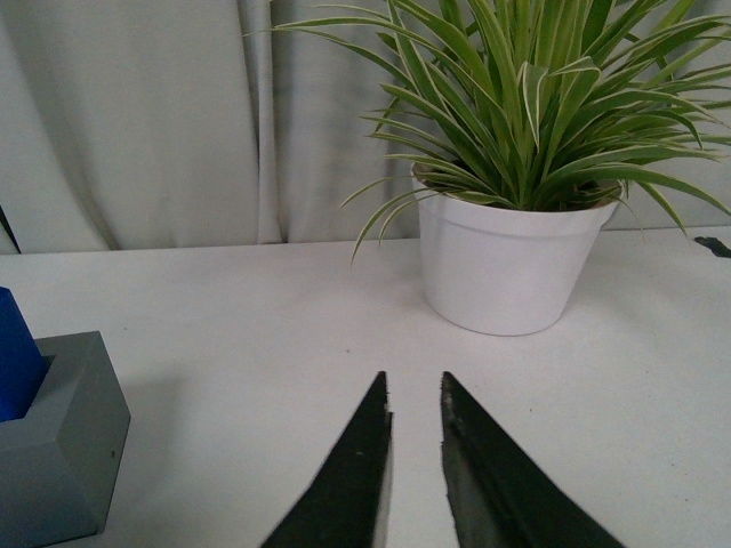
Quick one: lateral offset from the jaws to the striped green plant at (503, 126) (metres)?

0.096 m right, more or less.

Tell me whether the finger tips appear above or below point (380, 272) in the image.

In the image, the finger tips are below point (380, 272).

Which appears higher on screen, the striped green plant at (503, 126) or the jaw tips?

The striped green plant at (503, 126) is higher in the photo.

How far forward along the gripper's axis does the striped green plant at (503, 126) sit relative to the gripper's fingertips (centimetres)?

Around 28.6 cm forward.

